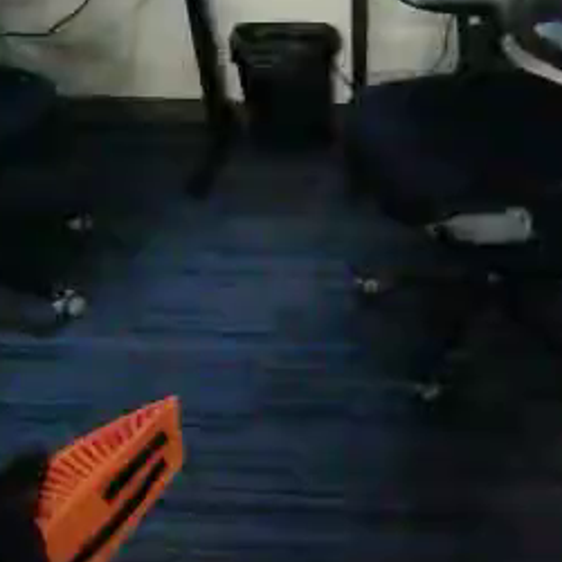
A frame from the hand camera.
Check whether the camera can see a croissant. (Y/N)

N.

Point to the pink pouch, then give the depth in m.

I don't see a pink pouch.

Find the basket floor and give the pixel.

I can't see the basket floor here.

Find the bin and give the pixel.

column 284, row 82

